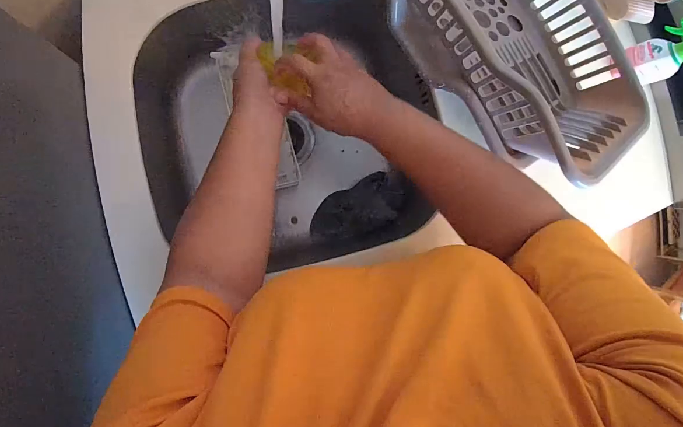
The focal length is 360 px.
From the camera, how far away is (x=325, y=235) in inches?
24.23

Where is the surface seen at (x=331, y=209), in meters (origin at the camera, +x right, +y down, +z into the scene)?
(-0.017, -0.007, 0.607)

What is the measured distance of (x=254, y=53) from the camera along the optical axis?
0.413 metres

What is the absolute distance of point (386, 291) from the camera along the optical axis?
23.3 centimetres

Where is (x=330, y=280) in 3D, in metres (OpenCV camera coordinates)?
(-0.008, 0.047, 0.253)

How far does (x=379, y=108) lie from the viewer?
35.5cm

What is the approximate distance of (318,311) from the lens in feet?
0.738

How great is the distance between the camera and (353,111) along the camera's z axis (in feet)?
1.176

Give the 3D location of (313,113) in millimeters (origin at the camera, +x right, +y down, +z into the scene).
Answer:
(-29, -107, 375)

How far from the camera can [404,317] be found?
0.699 ft

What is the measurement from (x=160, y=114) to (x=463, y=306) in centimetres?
55.7

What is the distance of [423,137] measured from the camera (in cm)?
33.9

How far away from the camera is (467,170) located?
31.8 centimetres
